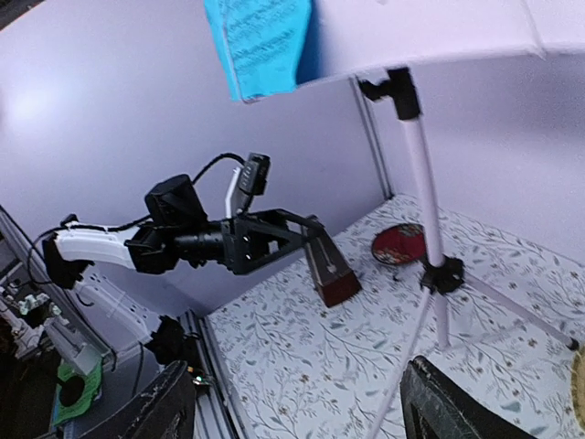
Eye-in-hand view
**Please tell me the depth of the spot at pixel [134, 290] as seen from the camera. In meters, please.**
0.773 meters

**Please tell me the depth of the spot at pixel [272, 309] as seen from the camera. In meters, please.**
0.743 meters

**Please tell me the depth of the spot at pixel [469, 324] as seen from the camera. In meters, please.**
0.495 meters

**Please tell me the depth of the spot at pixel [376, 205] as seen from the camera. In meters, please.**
1.028 meters

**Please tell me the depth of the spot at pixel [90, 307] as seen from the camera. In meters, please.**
0.715 meters

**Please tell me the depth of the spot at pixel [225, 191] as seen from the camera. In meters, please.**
0.804 meters

